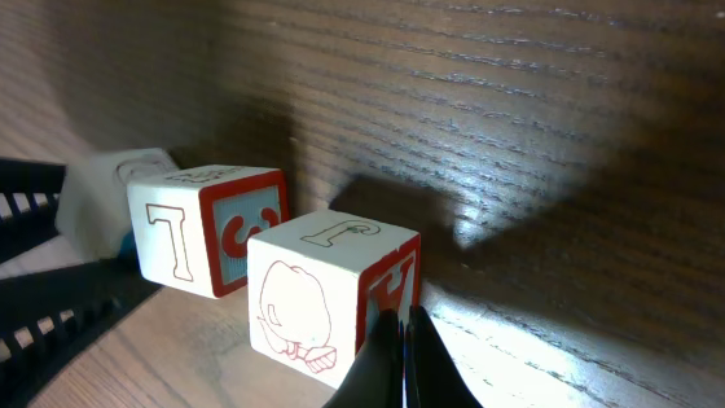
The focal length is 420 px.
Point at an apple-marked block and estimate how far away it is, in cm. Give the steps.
Position in the image: (93, 213)
Endpoints: (77, 252), (131, 150)
Apparent size = √((131 − 77)² + (252 − 150)²) = 115 px
Actual size ≈ 3.5 cm
Distance = focal length × actual size ÷ apparent size = 420 × 3.5 ÷ 115 = 12.8 cm
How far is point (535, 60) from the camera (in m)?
0.09
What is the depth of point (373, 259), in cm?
8.8
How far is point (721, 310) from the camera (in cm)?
7.9
